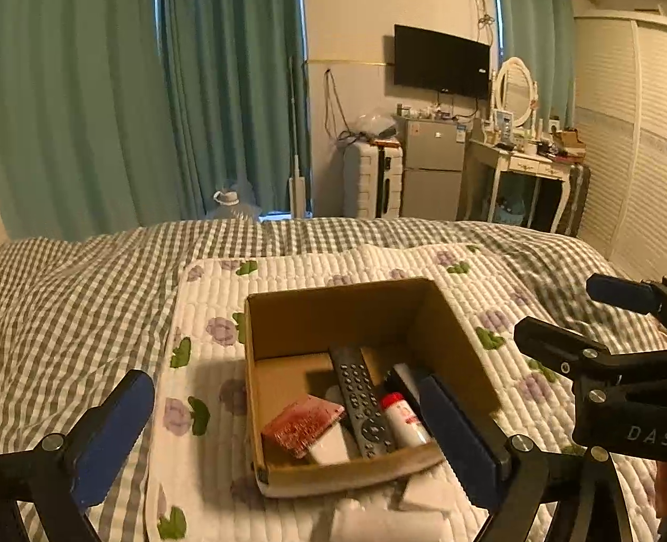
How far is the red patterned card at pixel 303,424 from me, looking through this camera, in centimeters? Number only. 28.8
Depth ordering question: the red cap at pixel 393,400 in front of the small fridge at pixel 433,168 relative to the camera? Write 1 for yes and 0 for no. 1
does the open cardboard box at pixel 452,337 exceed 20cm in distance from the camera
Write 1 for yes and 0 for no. 1
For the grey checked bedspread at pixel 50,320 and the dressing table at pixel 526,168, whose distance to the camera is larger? dressing table
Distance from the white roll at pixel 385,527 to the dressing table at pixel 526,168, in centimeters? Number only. 213.9
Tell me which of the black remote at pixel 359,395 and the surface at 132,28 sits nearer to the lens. black remote at pixel 359,395
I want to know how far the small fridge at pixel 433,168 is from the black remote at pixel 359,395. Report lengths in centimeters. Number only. 175.9
